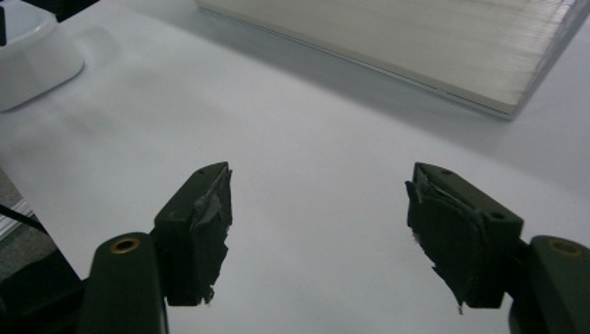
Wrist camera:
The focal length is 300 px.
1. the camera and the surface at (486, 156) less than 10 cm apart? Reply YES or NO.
NO
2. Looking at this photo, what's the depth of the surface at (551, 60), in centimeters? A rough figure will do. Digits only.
20
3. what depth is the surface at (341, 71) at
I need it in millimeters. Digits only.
303
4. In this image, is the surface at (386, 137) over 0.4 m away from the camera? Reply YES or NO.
NO
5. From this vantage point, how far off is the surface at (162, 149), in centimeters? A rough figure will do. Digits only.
28
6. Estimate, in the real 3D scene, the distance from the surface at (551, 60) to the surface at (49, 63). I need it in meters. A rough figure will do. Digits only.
0.47
